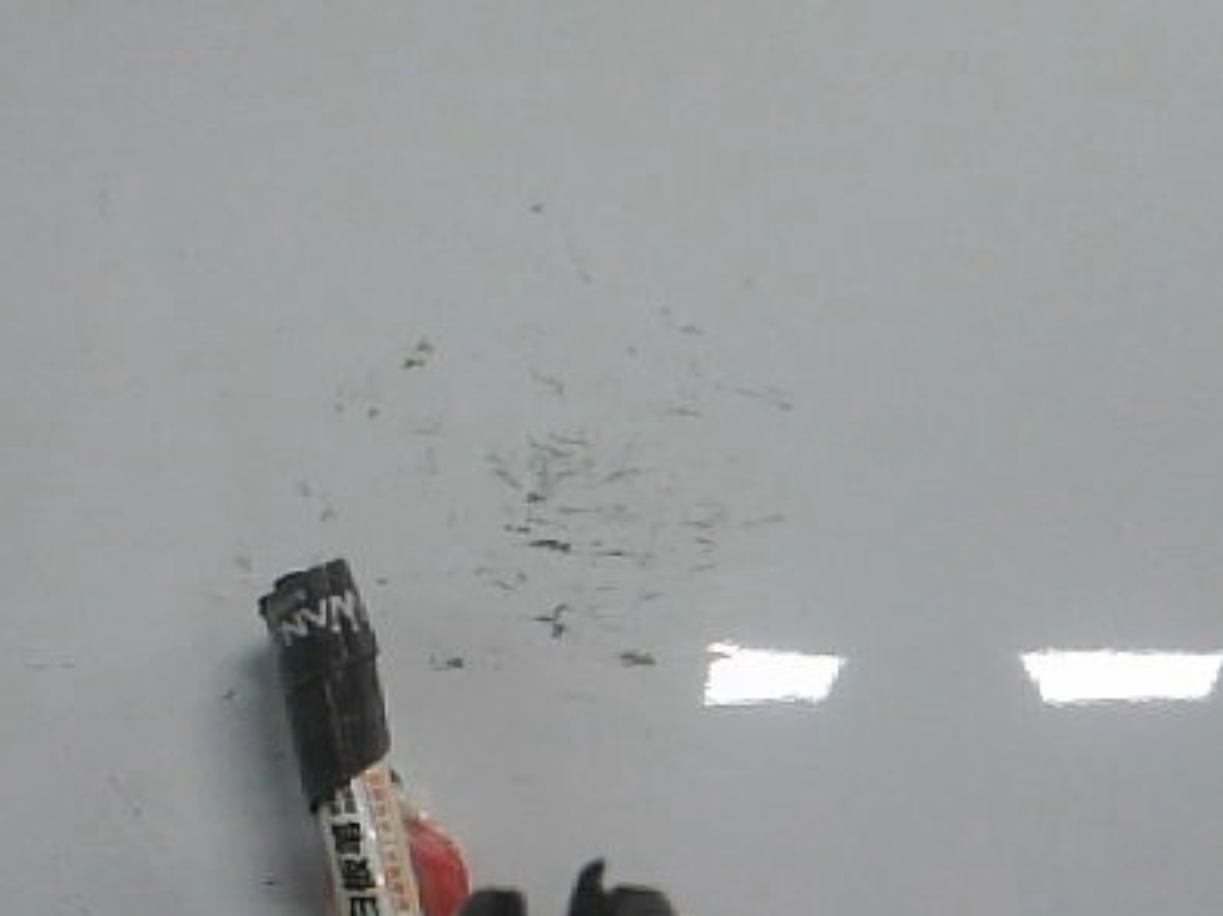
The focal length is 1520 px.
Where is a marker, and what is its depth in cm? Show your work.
Pixel: (318, 619)
Edge pixels: (312, 811), (400, 790)
Apparent span = sqrt((400 - 312)**2 + (811 - 790)**2) = 90 px
Real span ~ 1.8 cm
Depth = focal length * real span / apparent span = 1520 * 1.8 / 90 = 30.4 cm
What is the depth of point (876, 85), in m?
0.337
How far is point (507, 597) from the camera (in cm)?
32.9
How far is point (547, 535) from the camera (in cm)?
33.0
